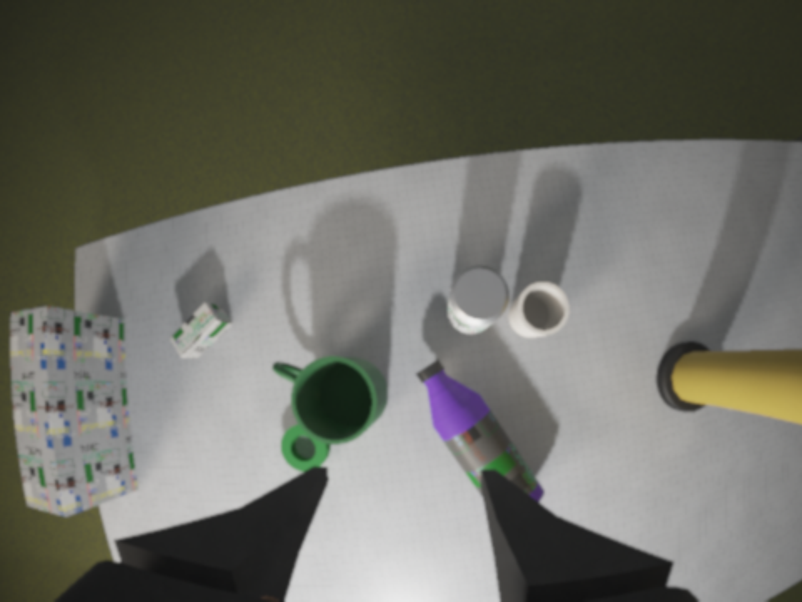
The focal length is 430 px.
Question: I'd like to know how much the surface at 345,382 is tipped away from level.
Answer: 0 deg.

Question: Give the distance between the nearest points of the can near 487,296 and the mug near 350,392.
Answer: 100 millimeters.

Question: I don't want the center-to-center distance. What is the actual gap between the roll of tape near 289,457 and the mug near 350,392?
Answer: 14 millimeters.

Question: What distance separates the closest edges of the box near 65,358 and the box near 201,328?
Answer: 115 millimeters.

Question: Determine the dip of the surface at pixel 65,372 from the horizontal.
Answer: 90 deg.

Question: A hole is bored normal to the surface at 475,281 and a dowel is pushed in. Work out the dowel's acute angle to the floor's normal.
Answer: 0 deg.

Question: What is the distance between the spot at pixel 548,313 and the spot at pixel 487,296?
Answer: 153 millimeters.

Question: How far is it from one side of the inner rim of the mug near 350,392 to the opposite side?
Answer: 79 millimeters.

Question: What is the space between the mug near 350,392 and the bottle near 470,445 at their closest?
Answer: 37 millimeters.

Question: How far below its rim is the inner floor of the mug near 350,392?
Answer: 89 millimeters.

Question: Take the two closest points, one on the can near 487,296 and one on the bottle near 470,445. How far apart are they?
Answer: 40 millimeters.

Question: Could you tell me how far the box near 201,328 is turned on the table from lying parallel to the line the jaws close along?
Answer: 41 deg.

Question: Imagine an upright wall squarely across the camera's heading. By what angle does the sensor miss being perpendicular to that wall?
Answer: 9 deg.

